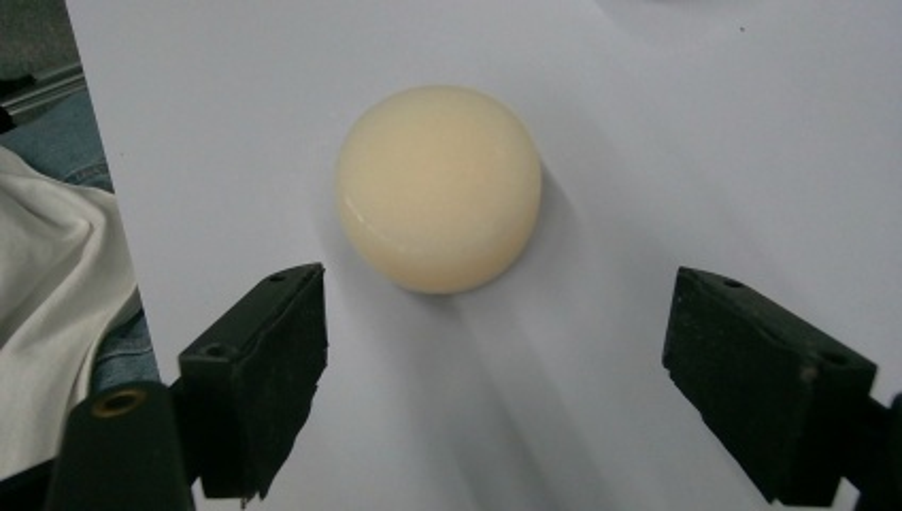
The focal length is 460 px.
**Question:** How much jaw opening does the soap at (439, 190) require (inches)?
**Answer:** Approximately 2.4 inches.

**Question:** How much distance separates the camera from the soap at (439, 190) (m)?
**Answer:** Estimated at 0.128 meters.

